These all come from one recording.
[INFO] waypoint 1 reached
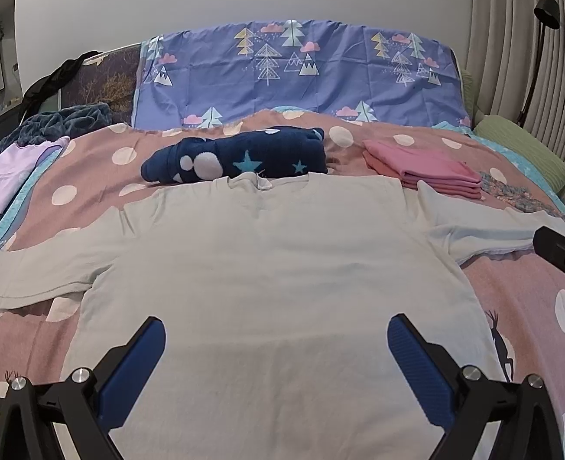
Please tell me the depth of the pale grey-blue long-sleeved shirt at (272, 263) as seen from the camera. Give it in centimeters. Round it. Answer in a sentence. The camera is 29 centimeters from the pale grey-blue long-sleeved shirt at (272, 263).
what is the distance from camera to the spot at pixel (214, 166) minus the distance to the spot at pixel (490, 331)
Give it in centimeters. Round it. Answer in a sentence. The spot at pixel (214, 166) is farther by 28 centimeters.
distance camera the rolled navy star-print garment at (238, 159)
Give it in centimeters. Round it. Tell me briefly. Estimated at 48 centimeters.
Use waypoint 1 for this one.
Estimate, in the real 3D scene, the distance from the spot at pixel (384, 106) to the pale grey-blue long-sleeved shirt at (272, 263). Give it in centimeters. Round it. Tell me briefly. Close to 97 centimeters.
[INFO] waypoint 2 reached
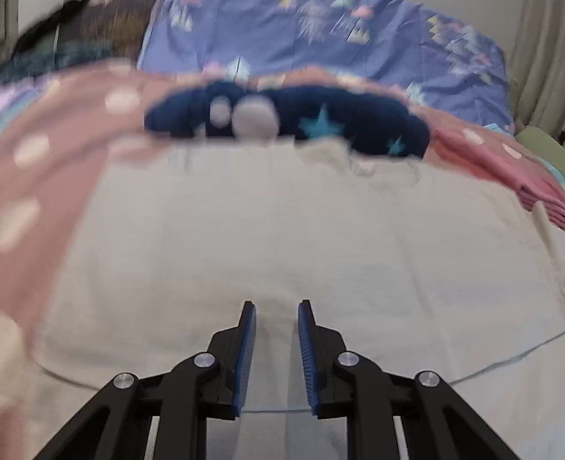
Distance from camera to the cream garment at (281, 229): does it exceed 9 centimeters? Yes.
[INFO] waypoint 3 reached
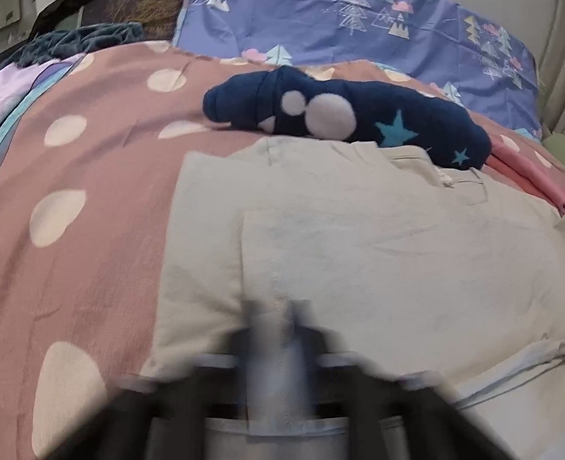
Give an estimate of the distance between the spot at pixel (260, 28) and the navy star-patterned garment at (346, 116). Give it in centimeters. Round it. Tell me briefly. Straight line: 64 centimeters.
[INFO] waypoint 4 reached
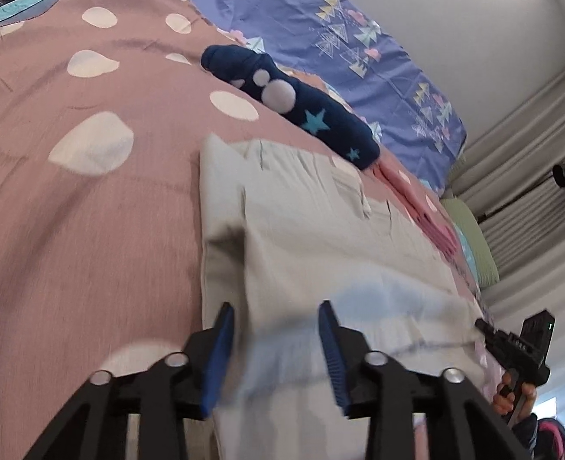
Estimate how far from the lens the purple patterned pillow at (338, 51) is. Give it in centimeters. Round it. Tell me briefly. Somewhere near 87 centimeters.
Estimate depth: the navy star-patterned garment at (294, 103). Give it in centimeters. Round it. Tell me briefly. Roughly 43 centimeters from the viewpoint.
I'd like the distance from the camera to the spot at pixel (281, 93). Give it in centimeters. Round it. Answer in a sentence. It's roughly 42 centimeters from the lens.
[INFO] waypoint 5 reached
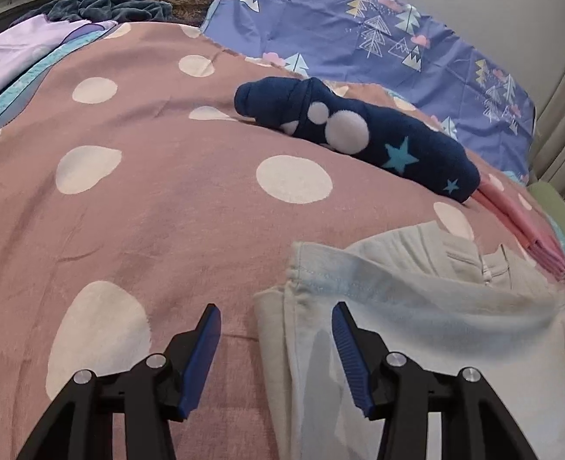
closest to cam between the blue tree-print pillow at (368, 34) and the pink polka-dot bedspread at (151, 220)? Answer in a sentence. I'd say the pink polka-dot bedspread.
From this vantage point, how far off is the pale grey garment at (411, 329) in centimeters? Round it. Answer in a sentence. Its depth is about 14 centimeters.
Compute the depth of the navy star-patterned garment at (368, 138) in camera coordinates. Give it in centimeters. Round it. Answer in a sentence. The camera is 33 centimeters from the navy star-patterned garment at (368, 138).
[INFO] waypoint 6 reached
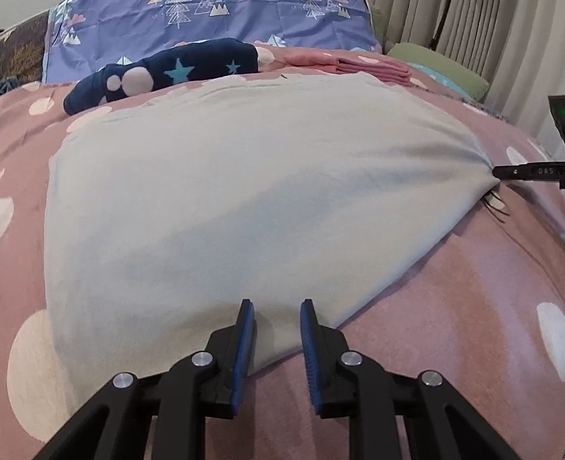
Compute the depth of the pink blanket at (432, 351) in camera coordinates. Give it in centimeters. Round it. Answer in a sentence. It's about 11 centimeters away.
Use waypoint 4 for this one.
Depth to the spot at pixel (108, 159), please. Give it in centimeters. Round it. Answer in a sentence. The spot at pixel (108, 159) sits about 15 centimeters away.
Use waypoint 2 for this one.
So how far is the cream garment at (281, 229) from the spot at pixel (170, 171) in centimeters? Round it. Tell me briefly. Roughly 11 centimeters.
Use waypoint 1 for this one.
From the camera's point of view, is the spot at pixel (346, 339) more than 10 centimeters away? Yes.
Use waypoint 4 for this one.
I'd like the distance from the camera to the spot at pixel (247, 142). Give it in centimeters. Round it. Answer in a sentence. The spot at pixel (247, 142) sits about 25 centimeters away.
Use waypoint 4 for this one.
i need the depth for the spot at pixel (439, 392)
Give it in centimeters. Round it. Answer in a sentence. The camera is 6 centimeters from the spot at pixel (439, 392).
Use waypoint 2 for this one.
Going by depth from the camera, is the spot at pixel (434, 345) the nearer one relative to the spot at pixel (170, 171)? Yes.
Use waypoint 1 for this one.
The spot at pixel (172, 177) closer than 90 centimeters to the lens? Yes.
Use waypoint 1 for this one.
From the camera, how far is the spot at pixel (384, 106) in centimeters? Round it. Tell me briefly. Estimated at 97 centimeters.
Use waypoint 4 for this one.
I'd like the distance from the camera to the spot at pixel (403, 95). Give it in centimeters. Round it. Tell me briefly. 102 centimeters or so.
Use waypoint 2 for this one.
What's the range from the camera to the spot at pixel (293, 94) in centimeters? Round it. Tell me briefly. Around 30 centimeters.
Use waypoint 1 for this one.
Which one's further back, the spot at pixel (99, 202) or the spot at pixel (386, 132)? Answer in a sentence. It's the spot at pixel (386, 132).
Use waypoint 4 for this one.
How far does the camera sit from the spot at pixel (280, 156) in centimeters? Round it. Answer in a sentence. The camera is 27 centimeters from the spot at pixel (280, 156).
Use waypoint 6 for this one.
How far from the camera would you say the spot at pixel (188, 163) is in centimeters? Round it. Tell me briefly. Looks like 18 centimeters.
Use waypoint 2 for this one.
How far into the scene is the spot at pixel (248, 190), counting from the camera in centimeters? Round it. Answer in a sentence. That's 20 centimeters.
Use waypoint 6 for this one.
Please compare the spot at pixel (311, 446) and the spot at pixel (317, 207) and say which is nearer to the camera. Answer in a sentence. The nearer one is the spot at pixel (311, 446).
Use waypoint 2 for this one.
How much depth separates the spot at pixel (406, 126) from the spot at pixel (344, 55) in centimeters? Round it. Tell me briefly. About 44 centimeters further away.
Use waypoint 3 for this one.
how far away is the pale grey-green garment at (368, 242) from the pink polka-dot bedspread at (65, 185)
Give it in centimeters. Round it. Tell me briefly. Just about 28 centimeters.
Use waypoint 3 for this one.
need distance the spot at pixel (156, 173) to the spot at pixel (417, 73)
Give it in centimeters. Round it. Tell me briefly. About 89 centimeters.
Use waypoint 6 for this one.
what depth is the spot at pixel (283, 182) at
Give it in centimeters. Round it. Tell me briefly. 17 centimeters.
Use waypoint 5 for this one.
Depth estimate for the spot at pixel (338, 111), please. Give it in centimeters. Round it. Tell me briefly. Roughly 32 centimeters from the viewpoint.
